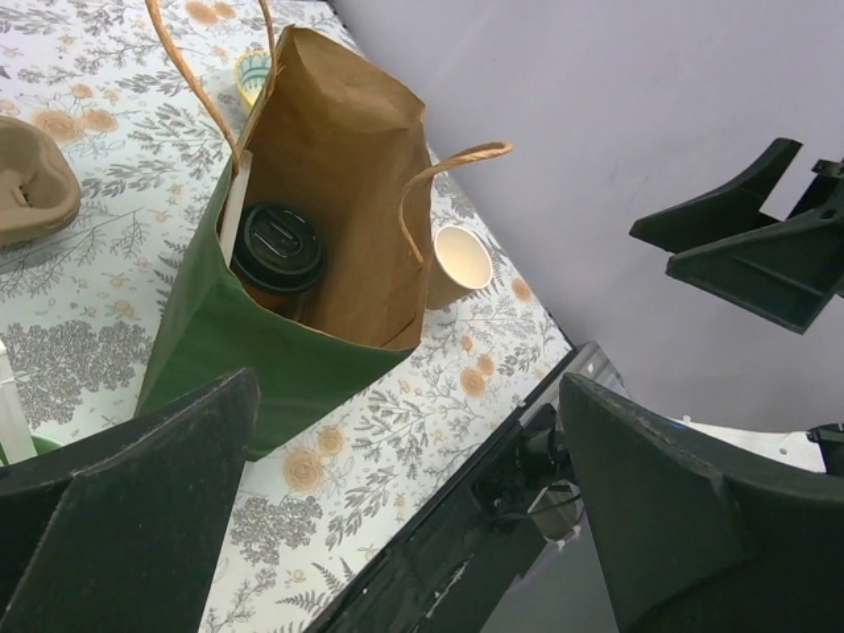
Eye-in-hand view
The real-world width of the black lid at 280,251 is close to 3.0 inches.
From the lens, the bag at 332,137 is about 16.1 inches away.
